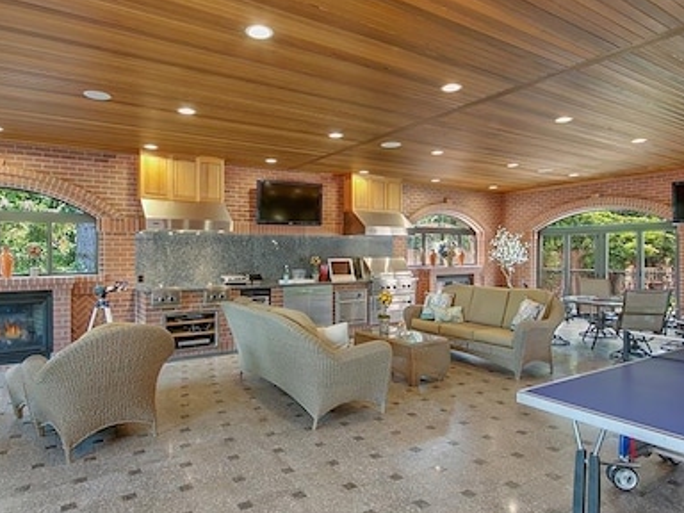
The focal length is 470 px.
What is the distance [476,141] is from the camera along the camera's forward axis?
18.9 feet

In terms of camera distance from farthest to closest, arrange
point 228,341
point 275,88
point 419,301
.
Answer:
point 419,301, point 228,341, point 275,88

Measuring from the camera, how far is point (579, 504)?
230 centimetres

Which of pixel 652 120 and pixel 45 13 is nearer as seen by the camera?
pixel 45 13

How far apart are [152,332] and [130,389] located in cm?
48

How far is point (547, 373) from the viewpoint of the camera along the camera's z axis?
564 cm

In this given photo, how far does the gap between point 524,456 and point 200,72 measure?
3.71 metres

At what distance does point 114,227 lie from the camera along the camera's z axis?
6274 mm

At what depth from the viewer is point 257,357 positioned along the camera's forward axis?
472 cm

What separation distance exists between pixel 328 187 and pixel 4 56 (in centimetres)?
552

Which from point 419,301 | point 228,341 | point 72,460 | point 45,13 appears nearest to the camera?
point 45,13

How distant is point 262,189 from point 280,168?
530mm

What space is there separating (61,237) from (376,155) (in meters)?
4.46

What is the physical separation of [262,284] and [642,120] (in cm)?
524

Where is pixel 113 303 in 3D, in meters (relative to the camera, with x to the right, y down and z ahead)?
(-3.13, 0.64, 6.26)

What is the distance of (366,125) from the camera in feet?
16.4

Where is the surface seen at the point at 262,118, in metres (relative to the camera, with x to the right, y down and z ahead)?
(-0.82, -1.41, 4.72)

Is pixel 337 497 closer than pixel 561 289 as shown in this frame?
Yes

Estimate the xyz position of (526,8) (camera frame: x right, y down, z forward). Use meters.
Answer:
(1.02, -1.39, 2.61)

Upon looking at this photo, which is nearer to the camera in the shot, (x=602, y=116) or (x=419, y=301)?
(x=602, y=116)

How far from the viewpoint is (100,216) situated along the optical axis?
20.3 ft

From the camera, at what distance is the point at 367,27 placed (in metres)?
2.81

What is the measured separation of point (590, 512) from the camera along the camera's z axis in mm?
2255
